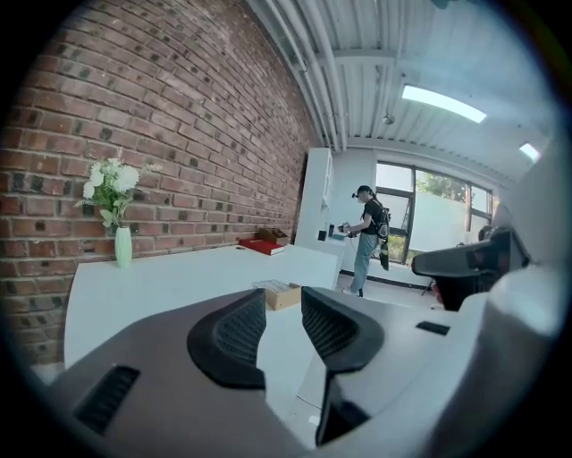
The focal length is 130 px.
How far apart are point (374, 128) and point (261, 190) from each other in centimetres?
254.1

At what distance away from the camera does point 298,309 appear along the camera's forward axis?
0.310m

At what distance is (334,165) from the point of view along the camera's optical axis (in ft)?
8.408

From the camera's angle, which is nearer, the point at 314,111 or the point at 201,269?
the point at 201,269

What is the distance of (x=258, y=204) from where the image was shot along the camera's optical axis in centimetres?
96.7

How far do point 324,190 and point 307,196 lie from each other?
0.226 metres

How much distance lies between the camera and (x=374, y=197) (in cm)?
156.5

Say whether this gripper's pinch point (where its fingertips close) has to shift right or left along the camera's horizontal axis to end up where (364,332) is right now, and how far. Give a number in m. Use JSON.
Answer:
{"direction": "right", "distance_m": 0.024}

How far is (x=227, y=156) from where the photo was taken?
24.99 inches

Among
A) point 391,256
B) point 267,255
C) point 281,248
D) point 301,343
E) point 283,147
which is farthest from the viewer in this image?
point 391,256

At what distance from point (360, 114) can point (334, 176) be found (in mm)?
1255

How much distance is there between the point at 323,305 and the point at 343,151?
313.6cm

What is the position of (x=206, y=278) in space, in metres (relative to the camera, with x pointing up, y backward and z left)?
(-0.170, -0.381, 0.245)

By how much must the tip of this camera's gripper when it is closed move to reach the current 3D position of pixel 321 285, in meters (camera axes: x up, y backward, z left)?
(-0.172, -0.358, -0.135)

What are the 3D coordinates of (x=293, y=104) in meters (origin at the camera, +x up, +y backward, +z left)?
(1.246, -1.111, -0.110)

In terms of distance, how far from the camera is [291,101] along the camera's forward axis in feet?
3.500

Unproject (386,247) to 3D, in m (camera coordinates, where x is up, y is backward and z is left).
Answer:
(-0.305, -1.593, -1.435)

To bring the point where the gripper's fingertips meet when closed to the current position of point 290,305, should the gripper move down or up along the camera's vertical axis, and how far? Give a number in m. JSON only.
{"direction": "down", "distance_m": 0.155}

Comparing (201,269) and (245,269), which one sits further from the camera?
(245,269)

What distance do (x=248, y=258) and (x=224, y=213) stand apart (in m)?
0.284

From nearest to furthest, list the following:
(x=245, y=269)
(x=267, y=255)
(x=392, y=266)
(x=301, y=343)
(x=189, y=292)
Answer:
(x=301, y=343) < (x=189, y=292) < (x=245, y=269) < (x=267, y=255) < (x=392, y=266)

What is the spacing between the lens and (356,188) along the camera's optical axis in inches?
95.46

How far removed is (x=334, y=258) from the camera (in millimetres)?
894

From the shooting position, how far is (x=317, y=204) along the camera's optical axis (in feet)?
5.048

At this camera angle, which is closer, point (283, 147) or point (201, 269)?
point (201, 269)

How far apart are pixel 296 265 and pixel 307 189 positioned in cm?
115.0

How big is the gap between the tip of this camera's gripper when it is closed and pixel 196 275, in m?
0.414
